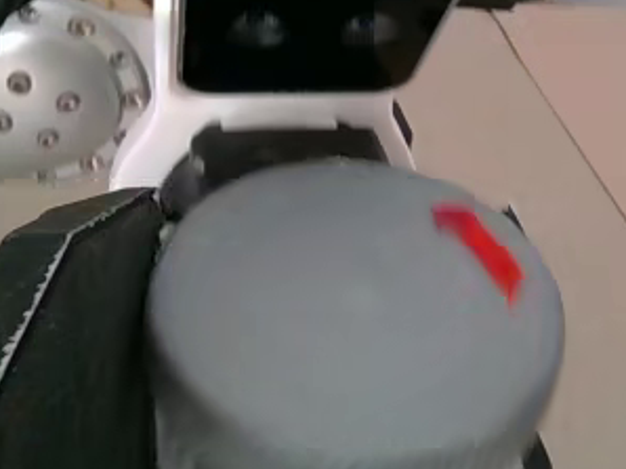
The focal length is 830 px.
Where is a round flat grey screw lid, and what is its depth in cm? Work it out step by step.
Pixel: (356, 316)
Edges: (150, 316), (561, 341)
Span in pixels = √((561 - 150)² + (341 - 316)²) = 412 px
Actual span ≈ 4.4 cm
Depth = focal length × actual span / span in pixels = 830 × 4.4 / 412 = 8.9 cm
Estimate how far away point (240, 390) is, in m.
0.08
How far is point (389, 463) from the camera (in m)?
0.08
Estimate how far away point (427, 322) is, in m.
0.09
